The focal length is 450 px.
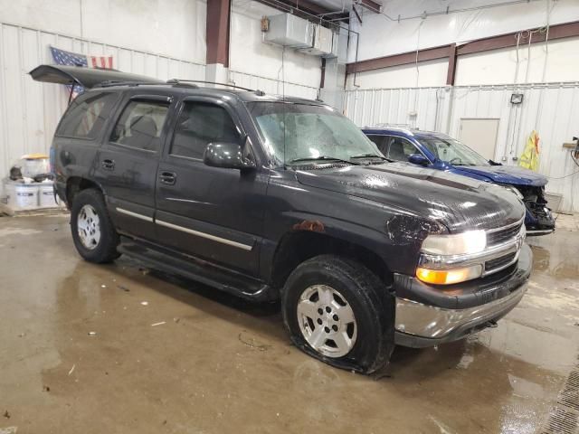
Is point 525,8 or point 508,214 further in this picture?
point 525,8

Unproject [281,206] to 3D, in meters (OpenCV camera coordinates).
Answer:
(-0.05, -0.07, 3.00)

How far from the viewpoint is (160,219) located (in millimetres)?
3795

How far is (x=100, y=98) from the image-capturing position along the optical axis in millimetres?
4570

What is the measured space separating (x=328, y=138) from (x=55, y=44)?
6895mm

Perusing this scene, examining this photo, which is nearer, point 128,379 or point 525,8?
point 128,379

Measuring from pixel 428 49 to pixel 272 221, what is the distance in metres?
11.7

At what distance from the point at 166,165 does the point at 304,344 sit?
1.82m

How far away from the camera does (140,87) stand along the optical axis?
4.22 m

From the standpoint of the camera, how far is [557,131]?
1064 cm

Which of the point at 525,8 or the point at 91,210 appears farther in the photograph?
the point at 525,8

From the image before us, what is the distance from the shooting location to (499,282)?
280cm

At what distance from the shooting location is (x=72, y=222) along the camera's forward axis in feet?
15.9

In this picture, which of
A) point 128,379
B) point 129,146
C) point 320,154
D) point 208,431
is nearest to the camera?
point 208,431

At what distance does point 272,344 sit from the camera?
3262mm

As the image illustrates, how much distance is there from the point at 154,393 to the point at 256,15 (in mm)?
11772

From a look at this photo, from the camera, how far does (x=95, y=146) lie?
14.4ft

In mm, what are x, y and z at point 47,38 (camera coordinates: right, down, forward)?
(-4336, -3202, 8062)

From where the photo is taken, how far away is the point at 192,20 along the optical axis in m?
10.7

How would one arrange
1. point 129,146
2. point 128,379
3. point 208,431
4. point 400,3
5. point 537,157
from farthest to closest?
point 400,3, point 537,157, point 129,146, point 128,379, point 208,431

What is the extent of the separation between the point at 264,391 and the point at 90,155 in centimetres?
297

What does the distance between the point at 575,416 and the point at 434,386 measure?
2.59ft

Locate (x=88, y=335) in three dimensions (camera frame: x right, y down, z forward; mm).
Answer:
(-1438, 850, 3215)
